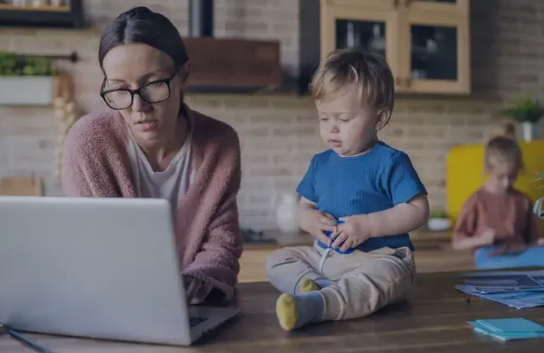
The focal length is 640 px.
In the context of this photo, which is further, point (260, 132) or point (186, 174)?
point (260, 132)

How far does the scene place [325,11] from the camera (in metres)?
3.37

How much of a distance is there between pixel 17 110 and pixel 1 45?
0.35 metres

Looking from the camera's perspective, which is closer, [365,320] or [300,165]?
[365,320]

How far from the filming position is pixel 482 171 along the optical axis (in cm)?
352

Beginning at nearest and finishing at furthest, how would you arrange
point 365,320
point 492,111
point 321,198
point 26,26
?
point 365,320 < point 321,198 < point 26,26 < point 492,111

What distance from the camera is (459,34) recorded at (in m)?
3.60

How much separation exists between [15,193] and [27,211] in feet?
8.47

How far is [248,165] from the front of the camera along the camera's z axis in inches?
143

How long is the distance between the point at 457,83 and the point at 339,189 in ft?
8.27

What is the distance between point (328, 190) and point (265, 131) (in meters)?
2.32

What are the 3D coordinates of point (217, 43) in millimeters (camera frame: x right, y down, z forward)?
(-267, -653, 3154)

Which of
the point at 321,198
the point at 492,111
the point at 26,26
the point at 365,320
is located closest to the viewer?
the point at 365,320

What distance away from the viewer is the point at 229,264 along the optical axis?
1.37 metres

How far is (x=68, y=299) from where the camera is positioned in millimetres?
915

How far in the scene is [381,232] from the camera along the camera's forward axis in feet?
4.01

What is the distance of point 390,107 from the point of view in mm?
1349

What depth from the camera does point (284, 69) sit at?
3607 mm

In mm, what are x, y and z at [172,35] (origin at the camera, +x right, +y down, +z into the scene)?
(-213, -303, 1377)

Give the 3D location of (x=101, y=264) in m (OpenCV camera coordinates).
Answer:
(-0.23, 0.12, 0.86)

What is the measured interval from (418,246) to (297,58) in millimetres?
1227

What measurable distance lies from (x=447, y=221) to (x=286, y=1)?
5.01ft

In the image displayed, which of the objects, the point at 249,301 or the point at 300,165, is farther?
the point at 300,165
